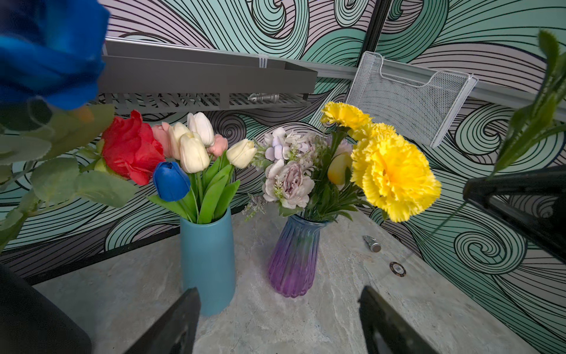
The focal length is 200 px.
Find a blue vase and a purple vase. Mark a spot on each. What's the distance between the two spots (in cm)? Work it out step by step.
Blue vase: at (207, 240), depth ≈ 28.7 cm
Purple vase: at (291, 270), depth ≈ 39.2 cm
Offset across the image ≈ 15.5 cm
Depth offset = 39.2 - 28.7 = 10.5 cm
Distance = √(offset across the image² + depth offset²) = √(15.5² + 10.5²) = 18.7 cm
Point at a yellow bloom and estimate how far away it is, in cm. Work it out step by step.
Pixel: (340, 113)
Edges: (321, 110), (370, 121)
Span in the image = √((370 - 321)² + (121 - 110)²) = 50 px
Physical span ≈ 6.5 cm
Depth = focal length · physical span / span in the image = 200 · 6.5 / 50 = 26.0 cm
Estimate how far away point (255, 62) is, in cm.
42.1
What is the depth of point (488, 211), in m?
0.156
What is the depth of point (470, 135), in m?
0.488
